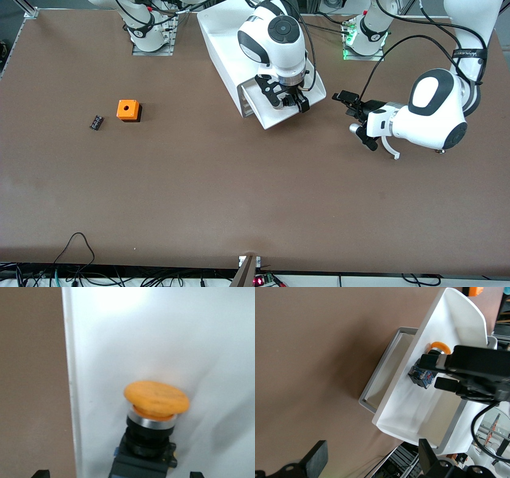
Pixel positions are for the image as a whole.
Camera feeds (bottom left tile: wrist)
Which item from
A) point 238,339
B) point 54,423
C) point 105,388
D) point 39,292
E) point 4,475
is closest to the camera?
point 238,339

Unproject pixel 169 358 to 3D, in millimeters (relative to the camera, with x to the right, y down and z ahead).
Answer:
(27, -15, 153)

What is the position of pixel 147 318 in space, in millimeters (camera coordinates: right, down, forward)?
(12, -40, 148)

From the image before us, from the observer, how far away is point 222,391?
0.153 metres

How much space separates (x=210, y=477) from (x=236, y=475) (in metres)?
0.019

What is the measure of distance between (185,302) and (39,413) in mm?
348

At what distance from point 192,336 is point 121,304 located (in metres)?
0.048

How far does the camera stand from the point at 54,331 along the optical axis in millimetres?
375

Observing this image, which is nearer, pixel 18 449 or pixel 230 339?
pixel 230 339

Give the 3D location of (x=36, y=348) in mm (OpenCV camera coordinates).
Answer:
(-144, -54, 385)

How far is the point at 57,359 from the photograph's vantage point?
38.6cm

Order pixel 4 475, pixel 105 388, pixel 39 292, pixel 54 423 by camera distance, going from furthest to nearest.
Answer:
pixel 4 475 → pixel 54 423 → pixel 39 292 → pixel 105 388

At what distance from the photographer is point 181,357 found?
15.1cm

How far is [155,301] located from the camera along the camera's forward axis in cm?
14.4

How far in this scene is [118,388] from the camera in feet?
0.549

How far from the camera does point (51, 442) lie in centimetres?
42.9

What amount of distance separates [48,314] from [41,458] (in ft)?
0.848

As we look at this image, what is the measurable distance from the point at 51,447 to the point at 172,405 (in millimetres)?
348

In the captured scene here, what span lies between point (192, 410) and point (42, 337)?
29.6 cm

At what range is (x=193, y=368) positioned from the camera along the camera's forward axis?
15.2 cm

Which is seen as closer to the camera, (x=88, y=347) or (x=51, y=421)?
(x=88, y=347)

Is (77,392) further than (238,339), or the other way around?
(77,392)

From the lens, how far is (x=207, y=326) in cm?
14.3
